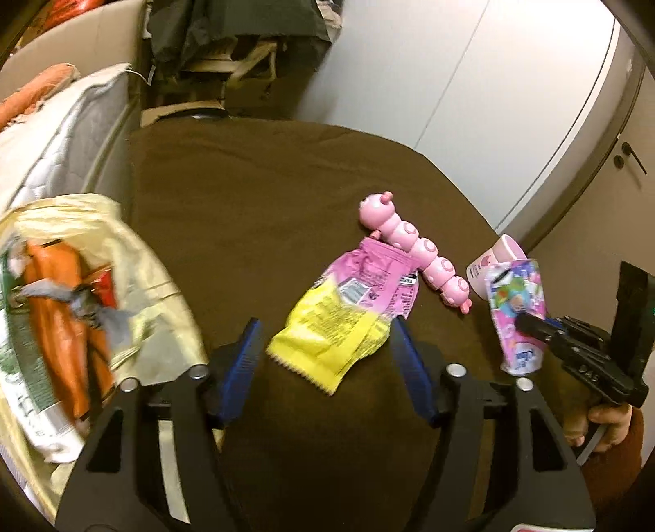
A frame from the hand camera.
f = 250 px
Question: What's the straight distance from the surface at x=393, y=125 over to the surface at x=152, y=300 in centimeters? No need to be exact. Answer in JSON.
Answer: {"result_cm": 92}

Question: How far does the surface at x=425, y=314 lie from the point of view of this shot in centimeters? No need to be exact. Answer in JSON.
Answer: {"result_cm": 20}

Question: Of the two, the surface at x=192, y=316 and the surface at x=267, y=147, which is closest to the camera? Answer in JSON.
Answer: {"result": "surface at x=192, y=316"}

